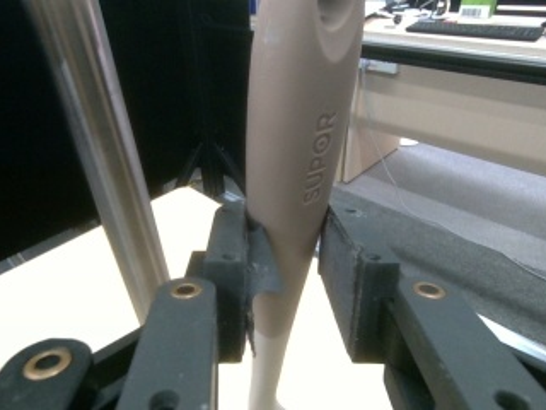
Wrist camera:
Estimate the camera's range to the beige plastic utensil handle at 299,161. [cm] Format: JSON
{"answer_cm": 9}
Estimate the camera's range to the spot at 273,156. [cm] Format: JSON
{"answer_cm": 9}
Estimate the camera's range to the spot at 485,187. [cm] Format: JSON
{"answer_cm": 204}
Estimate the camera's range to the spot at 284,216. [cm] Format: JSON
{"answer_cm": 9}
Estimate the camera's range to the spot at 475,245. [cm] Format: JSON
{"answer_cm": 166}
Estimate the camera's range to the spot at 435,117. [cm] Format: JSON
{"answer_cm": 159}
